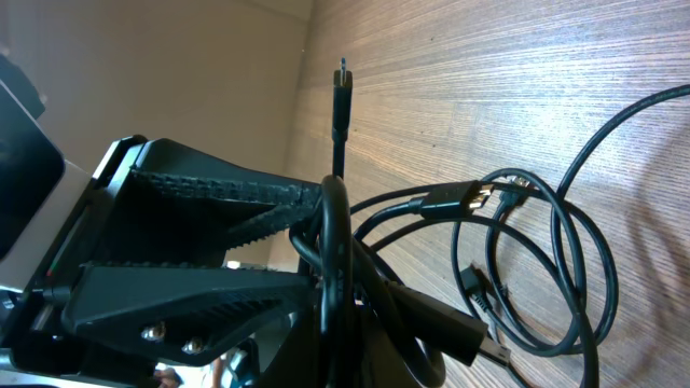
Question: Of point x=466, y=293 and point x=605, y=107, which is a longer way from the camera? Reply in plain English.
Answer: Point x=466, y=293 is farther.

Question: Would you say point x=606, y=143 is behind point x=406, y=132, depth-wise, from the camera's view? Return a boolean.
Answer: False

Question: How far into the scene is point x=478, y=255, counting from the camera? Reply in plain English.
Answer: Maybe 32.9 cm.

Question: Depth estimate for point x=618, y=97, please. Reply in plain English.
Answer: It's about 23.4 cm away.

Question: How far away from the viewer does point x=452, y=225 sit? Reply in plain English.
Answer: The camera is 36.3 cm from point x=452, y=225.

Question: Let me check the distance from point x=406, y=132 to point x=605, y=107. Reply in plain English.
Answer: Around 23.5 cm, point to point.

